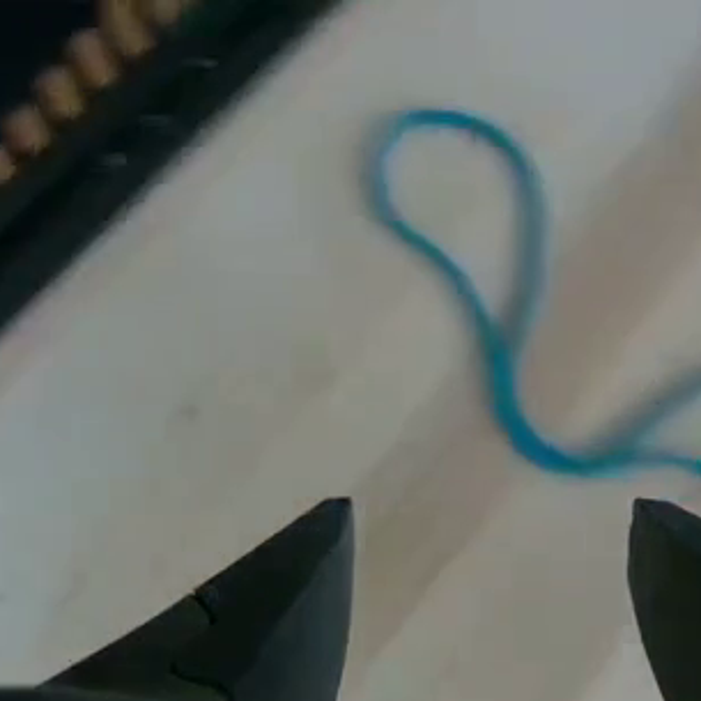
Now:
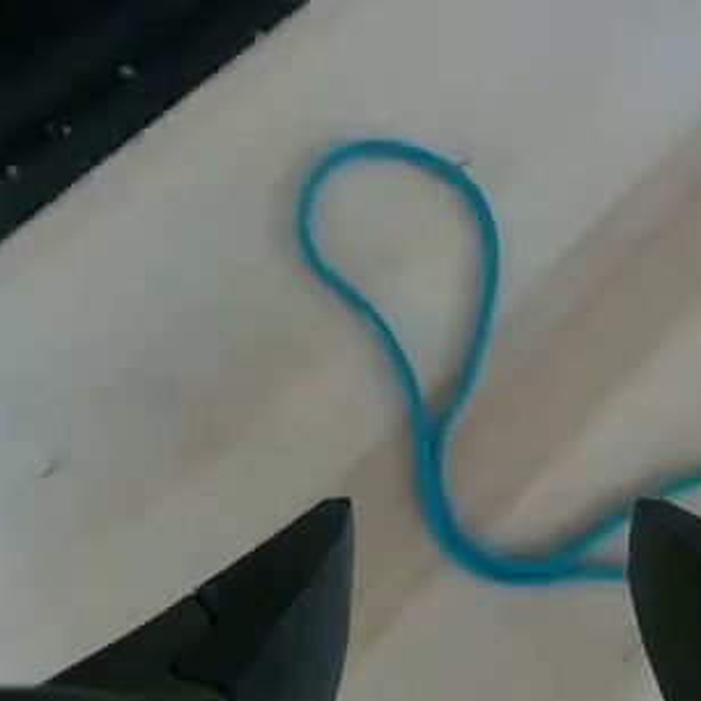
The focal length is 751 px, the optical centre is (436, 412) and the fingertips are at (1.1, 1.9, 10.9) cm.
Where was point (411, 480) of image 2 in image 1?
[486, 395]
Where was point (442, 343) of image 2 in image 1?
[501, 279]
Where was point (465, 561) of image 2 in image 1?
[536, 459]
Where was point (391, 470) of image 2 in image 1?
[469, 388]
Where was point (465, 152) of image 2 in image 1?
[506, 118]
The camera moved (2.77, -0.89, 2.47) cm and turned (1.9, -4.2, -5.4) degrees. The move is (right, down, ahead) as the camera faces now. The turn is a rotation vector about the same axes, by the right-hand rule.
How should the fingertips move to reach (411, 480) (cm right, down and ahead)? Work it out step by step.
Match in image 1: (486, 395)
Lens distortion: small
With the camera's turn undone = (486, 395) rotated by (-1.9, 4.2, 5.4) degrees = (542, 427)
Disparity in x = 542 - 411 = 131 px
Pixels from centre = 542 - 436 = 106 px
Depth = (focal length * move right - pixels from centre * move ahead) / disparity = (751 * 2.77 - 106 * 2.47) / 131 = (2080.27 - 261.82) / 131 = 1818.45 / 131 = 13.9 cm
Right of the camera = (x - centre x) * depth / focal length = (411 - 436) * 13.9 / 751 = -0.5 cm
Down from the camera = (y - centre y) * depth / focal length = (480 - 412) * 13.9 / 751 = 1.3 cm
From the fingertips = (right, down, depth) - fingertips = (-0.5, 1.3, 13.9) - (1.1, 1.9, 10.9) = (-1.6, -0.6, 3.0) cm
Between the fingers? no
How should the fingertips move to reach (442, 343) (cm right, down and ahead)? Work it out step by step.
Match in image 1: (501, 279)
Lens distortion: small
With the camera's turn undone = (501, 279) rotated by (-1.9, 4.2, 5.4) degrees = (568, 313)
Disparity in x = 568 - 442 = 126 px
Pixels from centre = 568 - 436 = 132 px
Depth = (focal length * move right - pixels from centre * move ahead) / disparity = (751 * 2.77 - 132 * 2.47) / 126 = (2080.27 - 326.04) / 126 = 1754.23 / 126 = 13.9 cm
Right of the camera = (x - centre x) * depth / focal length = (442 - 436) * 13.9 / 751 = 0.1 cm
Down from the camera = (y - centre y) * depth / focal length = (343 - 412) * 13.9 / 751 = -1.3 cm
From the fingertips = (right, down, depth) - fingertips = (0.1, -1.3, 13.9) - (1.1, 1.9, 10.9) = (-1.0, -3.2, 3.0) cm
Between the fingers? no
